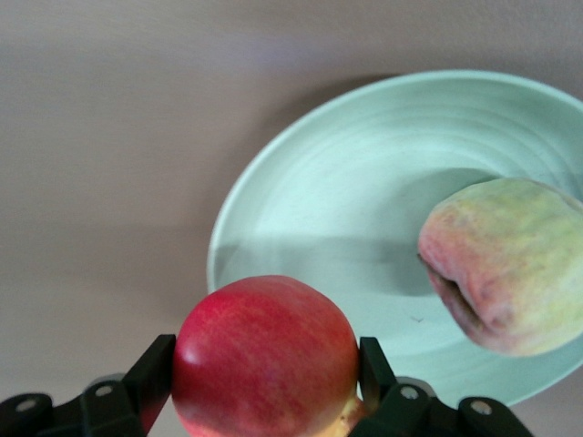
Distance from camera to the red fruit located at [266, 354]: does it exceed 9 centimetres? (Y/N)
Y
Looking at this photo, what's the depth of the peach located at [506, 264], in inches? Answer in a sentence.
The distance from the camera to the peach located at [506, 264] is 5.5 inches.
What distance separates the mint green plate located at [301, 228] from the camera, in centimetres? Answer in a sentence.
Measured from the camera, the mint green plate located at [301, 228] is 19.8 centimetres away.
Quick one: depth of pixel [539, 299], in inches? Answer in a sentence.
In camera coordinates, pixel [539, 299] has a depth of 5.4 inches.
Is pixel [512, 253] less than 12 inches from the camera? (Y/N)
Y
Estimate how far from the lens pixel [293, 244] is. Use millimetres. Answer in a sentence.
The distance from the camera to pixel [293, 244] is 202 millimetres.
